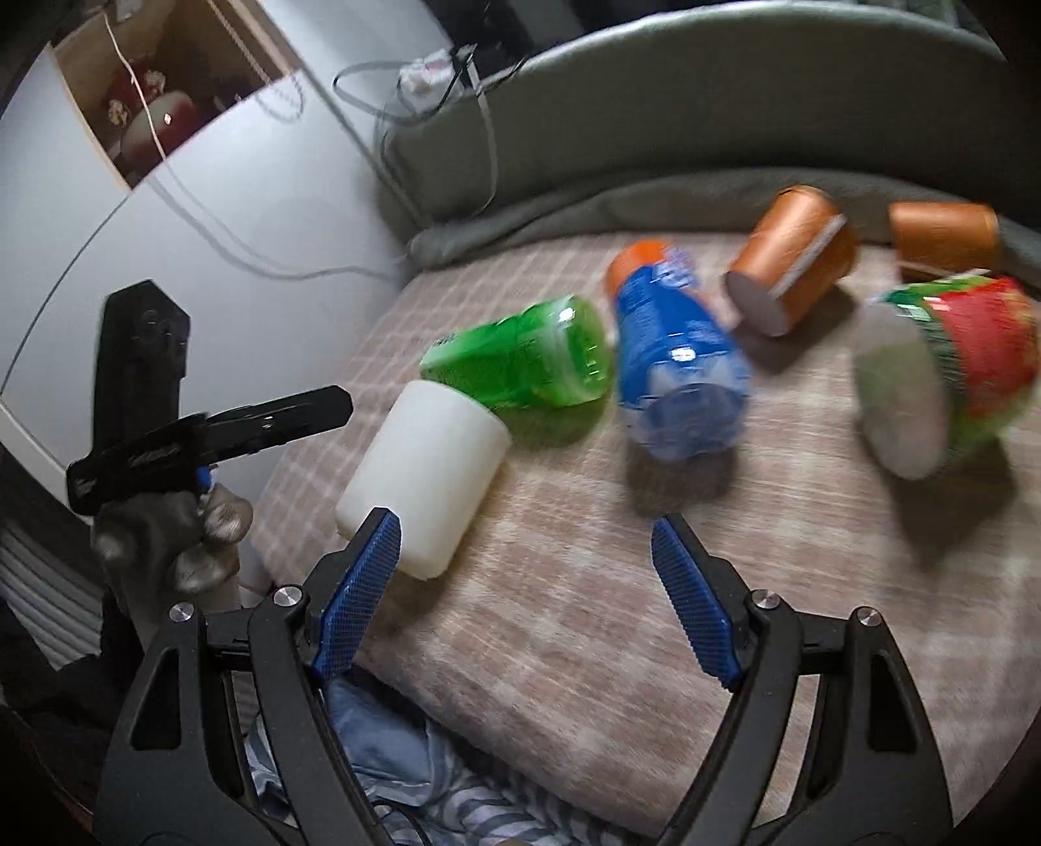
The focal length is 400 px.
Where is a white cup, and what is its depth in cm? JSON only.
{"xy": [439, 448], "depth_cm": 20.9}
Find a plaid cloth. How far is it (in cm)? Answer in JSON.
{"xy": [551, 650], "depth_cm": 16.7}
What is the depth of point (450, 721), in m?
0.164
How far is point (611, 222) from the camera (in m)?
0.367
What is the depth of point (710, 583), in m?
0.076
